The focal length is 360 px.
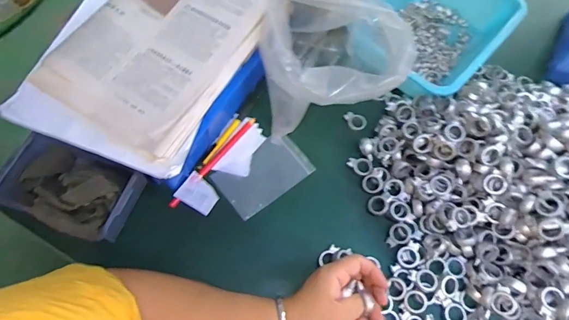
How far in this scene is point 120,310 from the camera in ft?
0.994

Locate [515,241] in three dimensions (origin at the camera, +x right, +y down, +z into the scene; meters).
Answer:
(0.294, 0.104, 0.462)

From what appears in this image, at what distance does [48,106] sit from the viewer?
0.436 m

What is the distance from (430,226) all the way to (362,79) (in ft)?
0.698

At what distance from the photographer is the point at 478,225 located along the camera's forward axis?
0.473m

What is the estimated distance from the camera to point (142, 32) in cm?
45.5

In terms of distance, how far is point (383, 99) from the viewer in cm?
55.5

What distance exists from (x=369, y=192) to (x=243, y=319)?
0.229 metres

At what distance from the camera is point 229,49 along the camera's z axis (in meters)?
0.436

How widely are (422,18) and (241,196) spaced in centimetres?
44.3

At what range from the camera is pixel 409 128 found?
510mm

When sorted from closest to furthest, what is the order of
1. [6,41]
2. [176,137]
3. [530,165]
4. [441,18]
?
[176,137], [530,165], [441,18], [6,41]

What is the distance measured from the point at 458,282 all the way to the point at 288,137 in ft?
0.940

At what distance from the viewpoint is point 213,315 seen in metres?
0.378

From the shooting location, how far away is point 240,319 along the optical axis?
384 millimetres

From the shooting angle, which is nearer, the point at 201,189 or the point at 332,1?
the point at 332,1

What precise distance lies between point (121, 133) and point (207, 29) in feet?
0.531

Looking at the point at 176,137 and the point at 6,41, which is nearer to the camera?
the point at 176,137

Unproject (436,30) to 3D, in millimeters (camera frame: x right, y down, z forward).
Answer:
(260, -222, 621)

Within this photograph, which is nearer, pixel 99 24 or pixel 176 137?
pixel 176 137

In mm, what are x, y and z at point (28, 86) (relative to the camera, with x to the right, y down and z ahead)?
(-307, -88, 435)

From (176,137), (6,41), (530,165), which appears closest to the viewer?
(176,137)

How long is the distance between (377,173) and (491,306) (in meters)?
0.205
